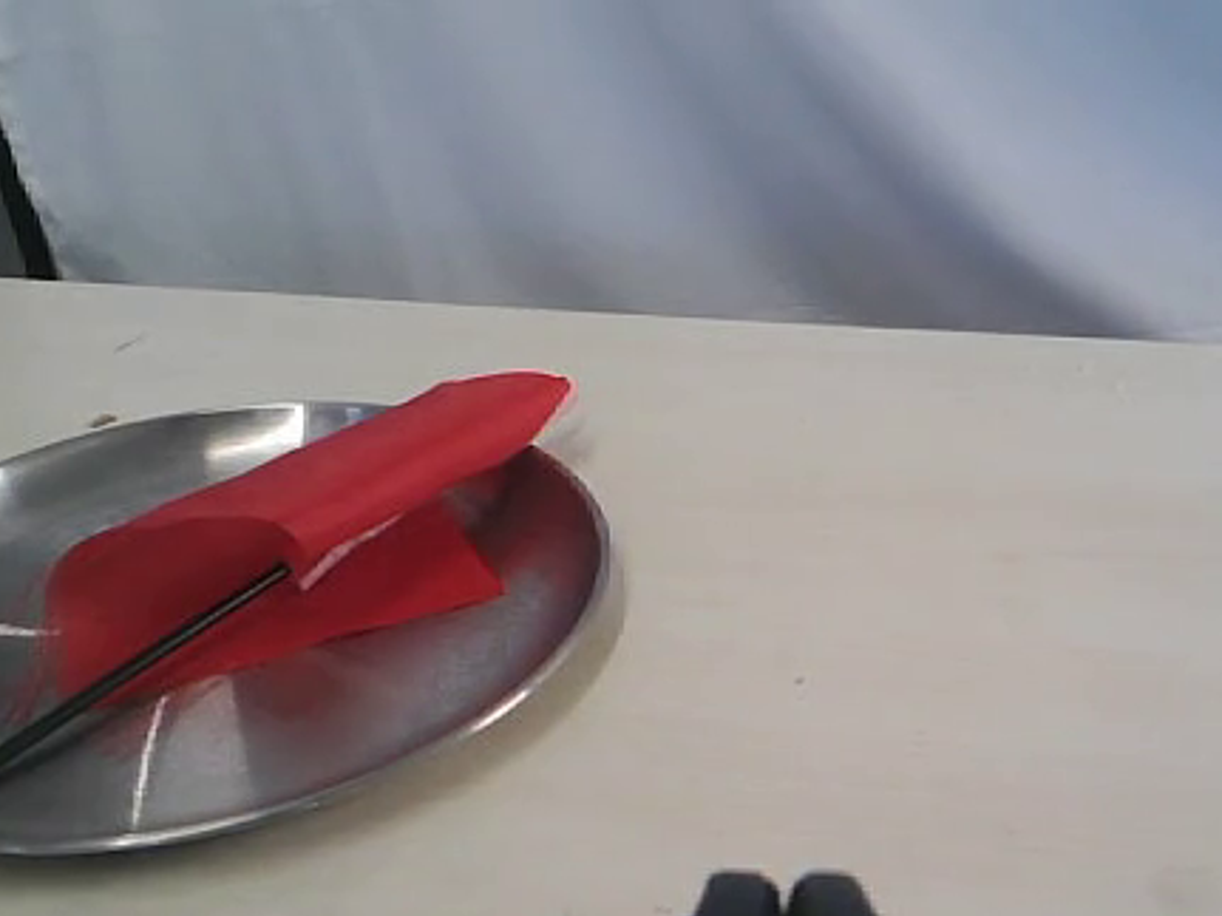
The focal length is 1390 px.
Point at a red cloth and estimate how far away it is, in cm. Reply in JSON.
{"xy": [347, 509], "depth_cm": 47.3}
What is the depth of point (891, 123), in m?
1.104
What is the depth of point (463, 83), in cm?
113.1
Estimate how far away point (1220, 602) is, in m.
0.489
